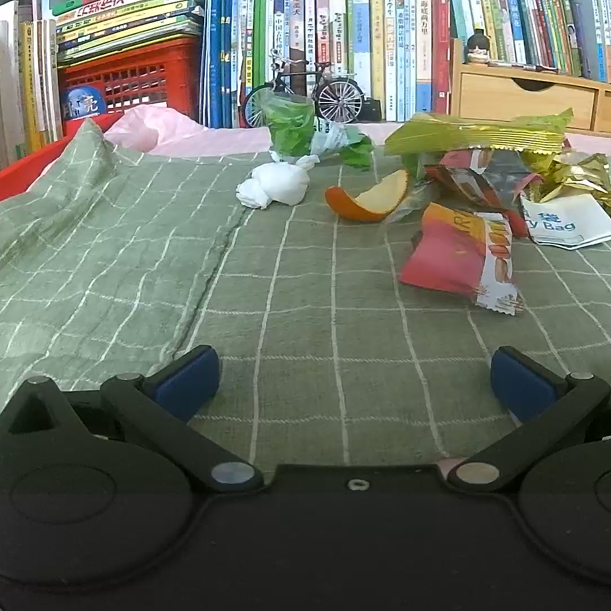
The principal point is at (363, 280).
Identify the red snack wrapper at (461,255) and give its position relative to the camera as x, y, z in mm, using the axes x right, y down, z forward.
Answer:
(48, 2, 190)
Where would the model bicycle be in the camera's coordinate system (x right, y down, z forward)? Give x, y, z in mm.
Answer:
(-29, -220, 568)
Identify the white tissue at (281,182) and give its position relative to the camera as x, y, z in mm, using the axes x right, y down, z forward.
Answer:
(-50, -46, 271)
